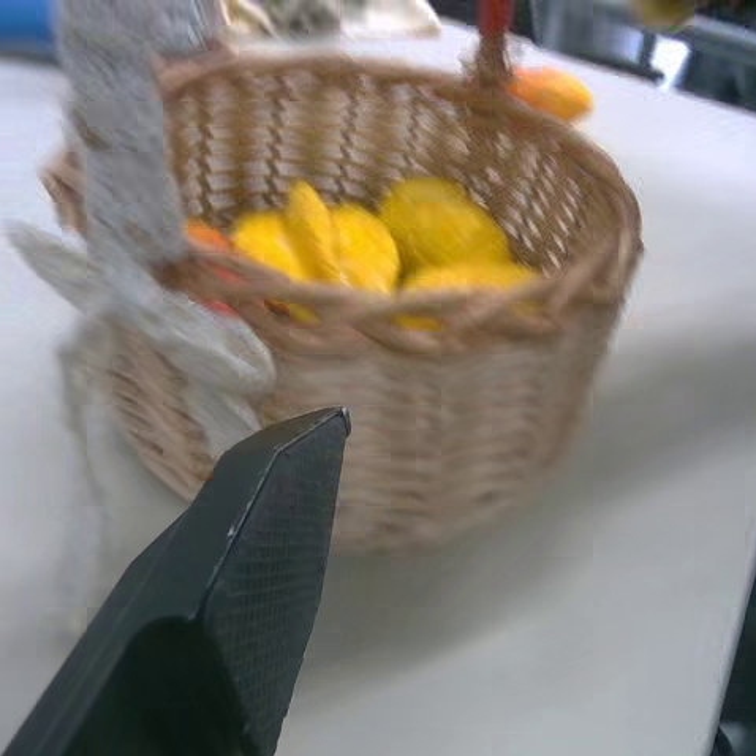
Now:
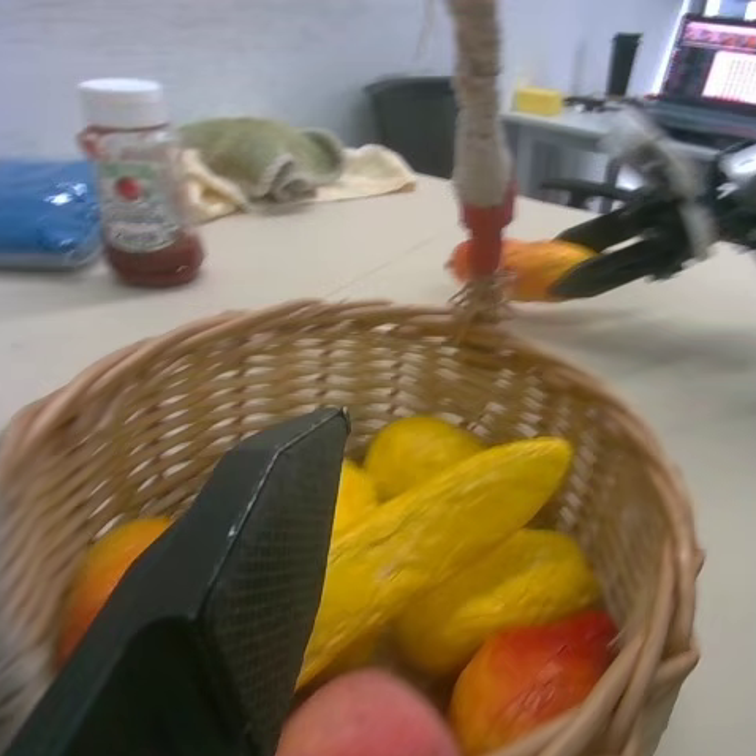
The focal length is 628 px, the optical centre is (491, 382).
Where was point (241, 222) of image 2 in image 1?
[269, 45]
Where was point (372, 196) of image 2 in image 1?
[396, 38]
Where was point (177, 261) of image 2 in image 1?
hidden
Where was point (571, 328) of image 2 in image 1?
hidden
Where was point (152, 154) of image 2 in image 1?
out of view
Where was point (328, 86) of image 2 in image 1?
out of view
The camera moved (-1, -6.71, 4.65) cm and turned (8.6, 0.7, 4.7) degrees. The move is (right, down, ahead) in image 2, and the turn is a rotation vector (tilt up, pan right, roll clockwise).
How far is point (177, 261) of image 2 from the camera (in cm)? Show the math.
In image 1: hidden, so can't triangulate
Depth ≈ 46.7 cm
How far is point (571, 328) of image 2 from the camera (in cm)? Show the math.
In image 1: hidden, so can't triangulate
Depth ≈ 45.8 cm
